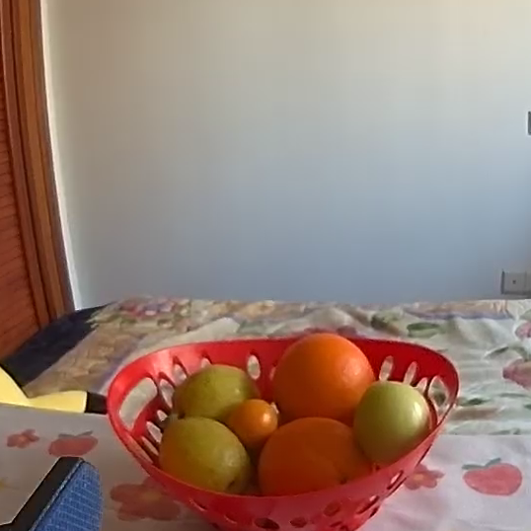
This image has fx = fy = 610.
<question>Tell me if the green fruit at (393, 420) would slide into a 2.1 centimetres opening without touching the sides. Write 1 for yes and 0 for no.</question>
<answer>0</answer>
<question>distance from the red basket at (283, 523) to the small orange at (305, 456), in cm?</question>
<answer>4.9 centimetres.</answer>
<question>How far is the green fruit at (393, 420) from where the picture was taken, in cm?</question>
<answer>37.0 centimetres.</answer>
